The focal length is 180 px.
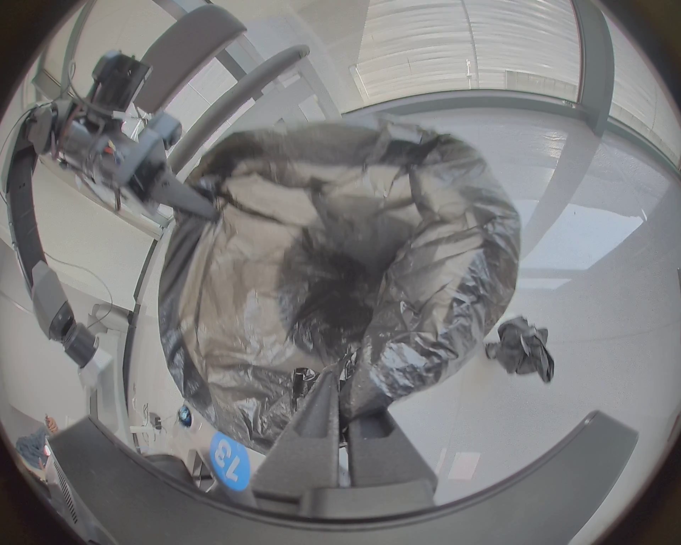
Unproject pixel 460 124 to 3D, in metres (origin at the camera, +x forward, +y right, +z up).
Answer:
(0.501, 0.459, 0.561)

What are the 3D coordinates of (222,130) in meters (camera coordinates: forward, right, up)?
(0.222, -0.192, 0.230)

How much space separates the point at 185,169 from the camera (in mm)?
231

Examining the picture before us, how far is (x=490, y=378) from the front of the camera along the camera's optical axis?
0.27 meters

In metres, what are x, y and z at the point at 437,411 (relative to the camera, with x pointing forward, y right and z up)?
(0.285, 0.193, -0.277)

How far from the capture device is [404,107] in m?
0.60

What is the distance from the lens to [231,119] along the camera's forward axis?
21.6cm

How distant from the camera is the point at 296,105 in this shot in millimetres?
258

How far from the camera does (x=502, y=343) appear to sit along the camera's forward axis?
0.691 ft

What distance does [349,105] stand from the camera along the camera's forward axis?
2.322ft

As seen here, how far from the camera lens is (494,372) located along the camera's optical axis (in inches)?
10.44

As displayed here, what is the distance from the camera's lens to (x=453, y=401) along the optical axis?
280 mm

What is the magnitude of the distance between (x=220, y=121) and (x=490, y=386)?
670 mm
